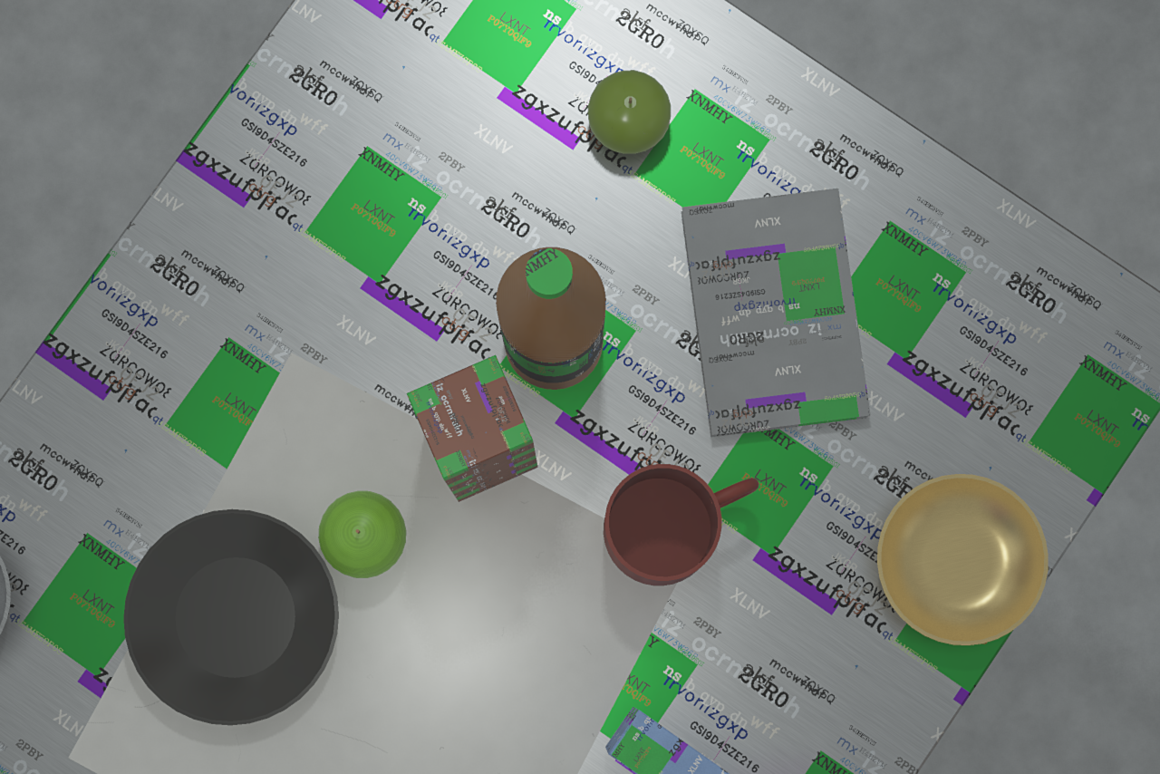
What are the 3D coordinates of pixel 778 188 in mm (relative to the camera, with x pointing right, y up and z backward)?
(154, 154, -1768)

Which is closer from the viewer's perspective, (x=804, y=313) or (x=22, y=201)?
(x=804, y=313)

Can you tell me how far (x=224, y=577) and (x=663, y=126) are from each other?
1.568ft

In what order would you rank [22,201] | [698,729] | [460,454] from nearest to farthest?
1. [460,454]
2. [698,729]
3. [22,201]

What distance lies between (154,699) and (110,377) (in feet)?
0.814

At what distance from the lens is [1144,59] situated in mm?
2610

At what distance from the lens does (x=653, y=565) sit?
172.6cm

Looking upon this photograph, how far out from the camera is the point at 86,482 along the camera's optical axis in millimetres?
1738

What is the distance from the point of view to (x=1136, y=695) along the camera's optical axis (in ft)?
8.263

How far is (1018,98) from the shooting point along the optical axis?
8.544ft

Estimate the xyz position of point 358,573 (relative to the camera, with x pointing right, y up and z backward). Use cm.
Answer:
(-16.4, -13.8, -168.6)

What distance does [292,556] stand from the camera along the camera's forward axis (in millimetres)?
1716

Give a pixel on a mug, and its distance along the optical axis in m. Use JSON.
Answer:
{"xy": [666, 522], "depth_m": 1.730}

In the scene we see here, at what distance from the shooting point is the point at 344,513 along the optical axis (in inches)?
66.08

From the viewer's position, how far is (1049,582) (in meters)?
2.534

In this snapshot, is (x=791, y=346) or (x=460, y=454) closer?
(x=460, y=454)

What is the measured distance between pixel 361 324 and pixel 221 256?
0.121m

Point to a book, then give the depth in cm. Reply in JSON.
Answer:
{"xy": [775, 313], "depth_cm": 173.9}

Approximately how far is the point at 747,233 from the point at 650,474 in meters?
0.205
